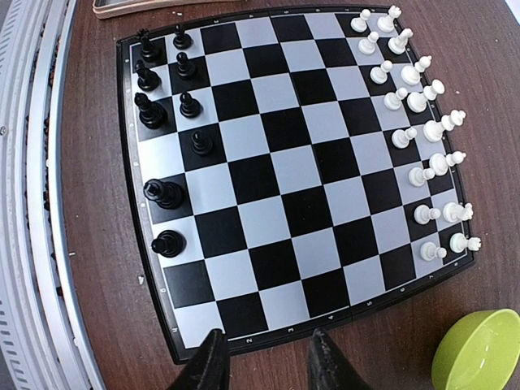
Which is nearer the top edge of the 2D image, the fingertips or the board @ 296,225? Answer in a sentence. The board @ 296,225 is closer to the top edge than the fingertips.
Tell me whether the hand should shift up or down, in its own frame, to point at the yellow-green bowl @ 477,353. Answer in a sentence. In gripper coordinates, the vertical direction toward the yellow-green bowl @ 477,353 is down.
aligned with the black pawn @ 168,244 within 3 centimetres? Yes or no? No.
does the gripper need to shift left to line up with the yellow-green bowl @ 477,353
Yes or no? No.
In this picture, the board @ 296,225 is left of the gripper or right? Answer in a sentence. To line up with the board @ 296,225, the gripper must shift right.
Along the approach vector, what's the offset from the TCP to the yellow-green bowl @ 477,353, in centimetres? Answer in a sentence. The fingertips would come level with the yellow-green bowl @ 477,353 after a forward move of 5.1 centimetres.
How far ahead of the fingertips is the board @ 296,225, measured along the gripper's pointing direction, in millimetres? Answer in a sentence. Counting only the direction the gripper points, the board @ 296,225 is ahead of the jaw tips by 107 millimetres.
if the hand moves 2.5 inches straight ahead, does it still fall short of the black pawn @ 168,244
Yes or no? Yes.
